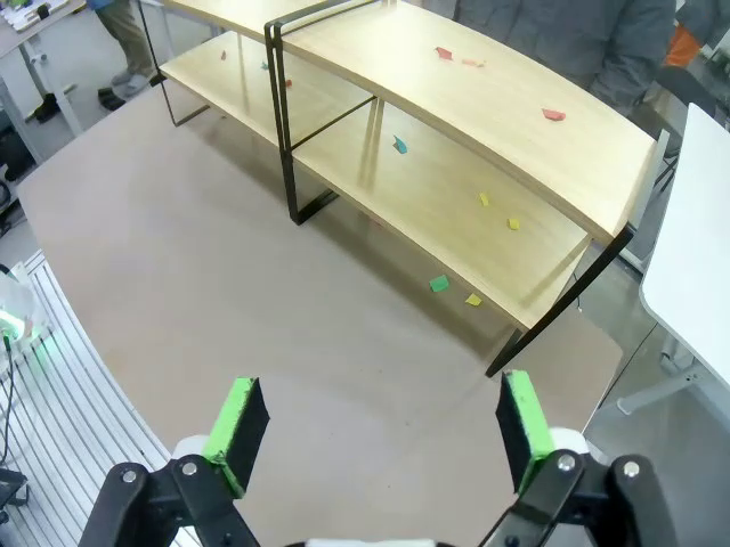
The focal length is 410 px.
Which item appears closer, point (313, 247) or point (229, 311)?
point (229, 311)

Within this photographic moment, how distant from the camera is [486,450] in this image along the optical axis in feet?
1.691

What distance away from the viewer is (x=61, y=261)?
62.5cm

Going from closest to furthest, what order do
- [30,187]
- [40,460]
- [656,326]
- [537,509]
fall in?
[537,509] → [40,460] → [30,187] → [656,326]

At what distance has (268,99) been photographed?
610 mm

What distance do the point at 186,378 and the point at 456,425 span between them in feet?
1.268

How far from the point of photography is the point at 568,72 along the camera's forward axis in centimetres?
69.6

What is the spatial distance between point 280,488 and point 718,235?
1.076 meters

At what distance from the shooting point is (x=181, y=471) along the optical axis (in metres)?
0.088

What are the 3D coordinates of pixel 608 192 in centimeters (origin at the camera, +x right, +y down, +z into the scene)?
(20.9, -7.7, 30.9)

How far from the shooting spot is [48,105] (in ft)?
6.601

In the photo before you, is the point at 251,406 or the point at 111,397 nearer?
the point at 251,406

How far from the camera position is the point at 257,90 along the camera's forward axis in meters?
0.625

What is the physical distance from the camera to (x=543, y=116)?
0.353 metres

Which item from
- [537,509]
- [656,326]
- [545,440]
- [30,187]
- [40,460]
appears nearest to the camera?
[537,509]

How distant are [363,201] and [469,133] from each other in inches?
8.26

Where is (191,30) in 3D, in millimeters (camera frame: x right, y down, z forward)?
(-973, -1400, 1856)

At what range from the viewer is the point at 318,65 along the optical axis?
1.268 ft

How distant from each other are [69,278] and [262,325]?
1.276 feet

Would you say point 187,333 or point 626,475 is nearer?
point 626,475

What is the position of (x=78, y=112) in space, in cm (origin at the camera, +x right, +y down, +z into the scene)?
(-185.8, -109.4, 204.7)

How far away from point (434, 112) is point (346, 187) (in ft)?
0.676

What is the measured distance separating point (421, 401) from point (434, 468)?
0.095 metres
